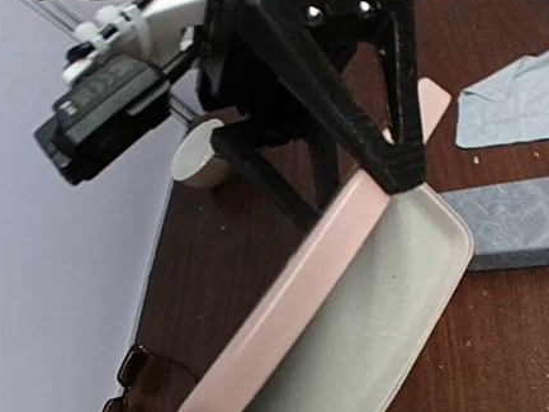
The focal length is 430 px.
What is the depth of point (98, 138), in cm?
15.0
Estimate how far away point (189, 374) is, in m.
0.525
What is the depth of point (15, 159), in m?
0.616
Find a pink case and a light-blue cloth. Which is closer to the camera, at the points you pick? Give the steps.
Pink case: pixel (296, 296), depth ~ 12.3 cm
Light-blue cloth: pixel (524, 102), depth ~ 34.2 cm
Compare the depths: 12.3 < 34.2
Closer to the camera: pink case
